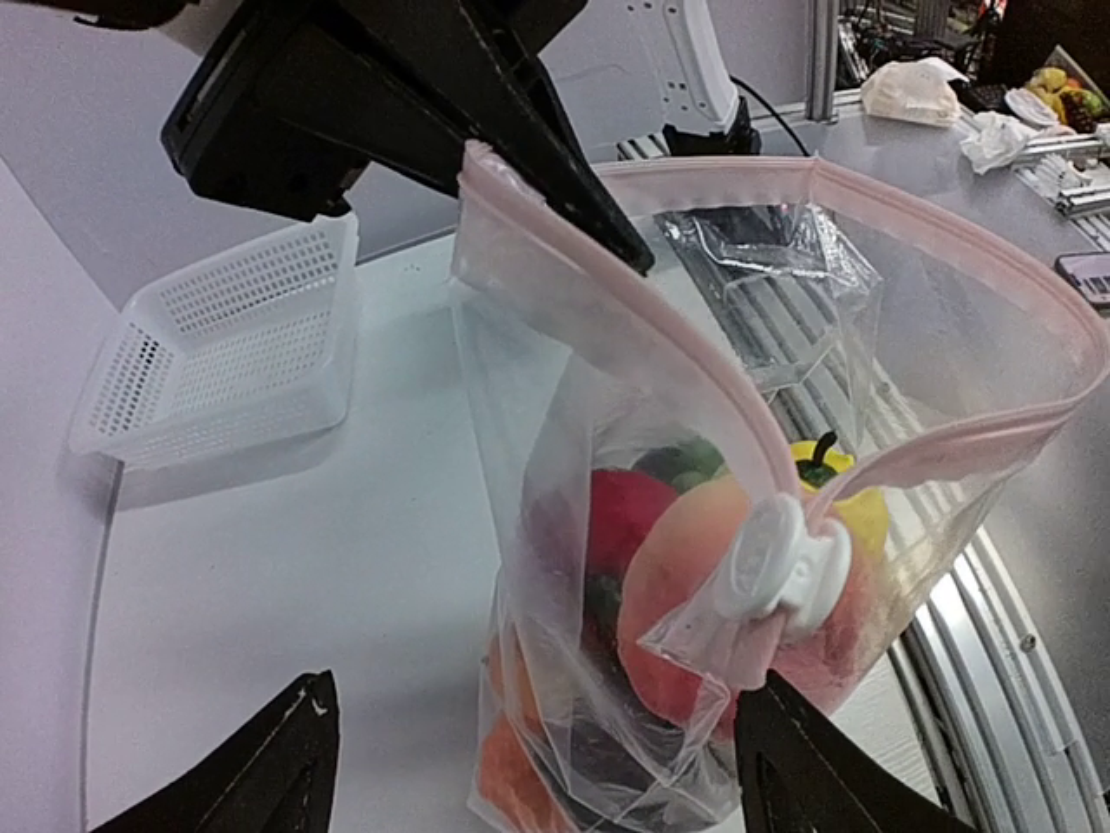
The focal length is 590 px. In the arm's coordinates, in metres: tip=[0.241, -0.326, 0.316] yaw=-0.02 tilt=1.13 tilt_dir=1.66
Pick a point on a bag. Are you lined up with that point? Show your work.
Bag: pixel (753, 589)
Where the gripper would land if lowered straight down: (647, 778)
Offset right in the image: about 0.037 m
Offset up in the image: about 0.012 m
Image right, in the arm's axes = (cos(yaw), sin(yaw)) = (cos(-0.02), sin(-0.02)) = (1.000, -0.020)
Image up, in the arm's axes = (-sin(yaw), cos(yaw)) = (0.020, 1.000)
Move = offset right * image right + offset up * image up = 0.037 * (1.000, -0.020) + 0.012 * (0.020, 1.000) = (0.037, 0.011) m
Target = tip + move = (0.241, -0.326) + (0.037, 0.011) = (0.278, -0.315) m
Distance to move = sqrt(0.037^2 + 0.011^2) = 0.039 m
Lined up (within 0.02 m)? 0.039 >= 0.02, so no
